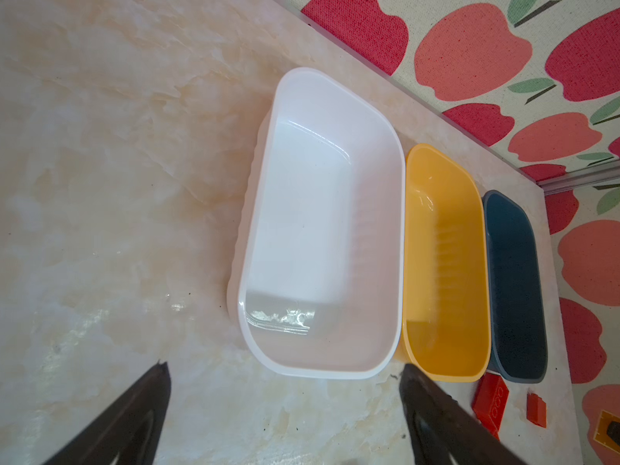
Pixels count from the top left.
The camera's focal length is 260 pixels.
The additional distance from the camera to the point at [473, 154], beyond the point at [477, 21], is 0.165 metres.
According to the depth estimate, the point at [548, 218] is 0.782 metres from the camera.
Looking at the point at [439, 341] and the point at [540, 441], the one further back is the point at [540, 441].
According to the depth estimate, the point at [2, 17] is 0.162 metres from the camera.
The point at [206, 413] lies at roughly 0.205 metres from the camera.
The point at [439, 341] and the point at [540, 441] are 0.348 metres apart.
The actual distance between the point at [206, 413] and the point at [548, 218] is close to 0.948 metres.
